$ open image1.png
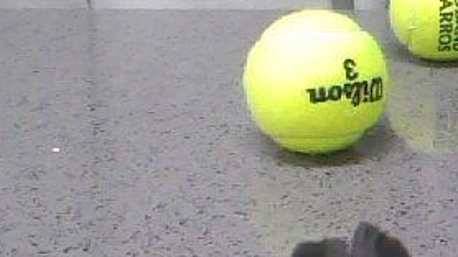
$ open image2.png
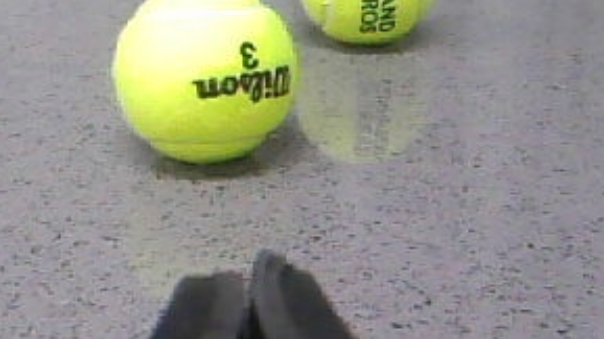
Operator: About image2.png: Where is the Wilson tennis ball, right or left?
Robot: left
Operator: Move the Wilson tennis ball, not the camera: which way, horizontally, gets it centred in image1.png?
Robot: left
